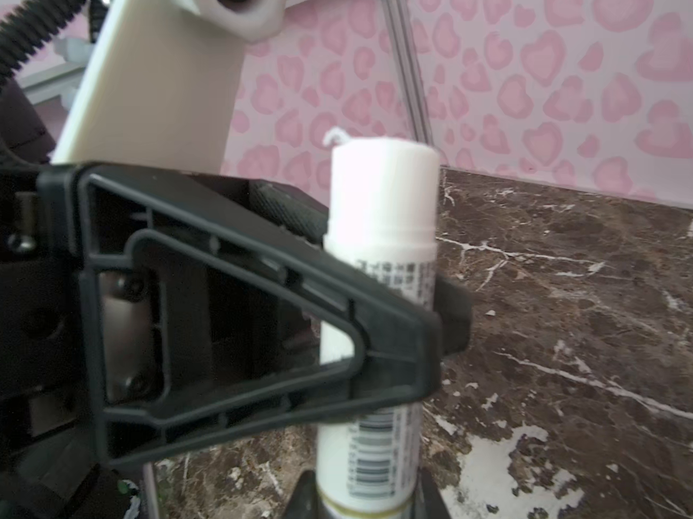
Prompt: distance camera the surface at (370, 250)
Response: About 3 in

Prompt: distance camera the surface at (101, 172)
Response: About 3 in

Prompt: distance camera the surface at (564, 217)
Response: About 21 in

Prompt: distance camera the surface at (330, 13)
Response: About 27 in

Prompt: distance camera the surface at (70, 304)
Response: About 3 in

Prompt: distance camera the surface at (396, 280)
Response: About 3 in

